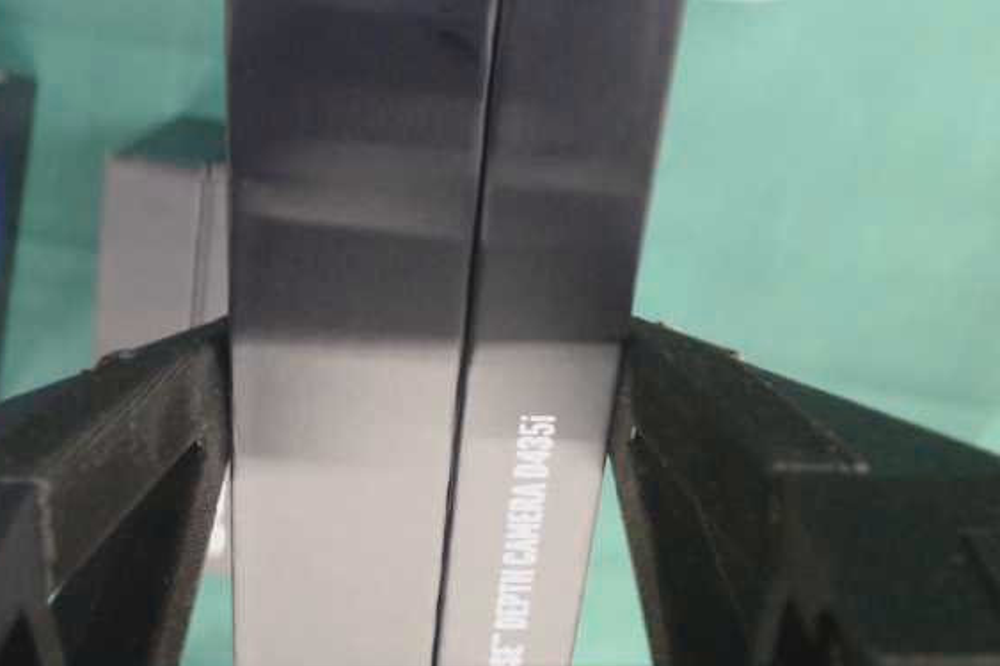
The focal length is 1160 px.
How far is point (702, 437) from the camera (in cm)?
11.1
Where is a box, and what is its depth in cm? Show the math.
Pixel: (450, 302)
Endpoints: (231, 264), (636, 264)
Apparent size = 636 - 231 = 405 px
Real size ≈ 4.6 cm
Depth = focal length × real size / apparent size = 1160 × 4.6 / 405 = 13.2 cm
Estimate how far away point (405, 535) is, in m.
0.151
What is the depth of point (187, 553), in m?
0.132
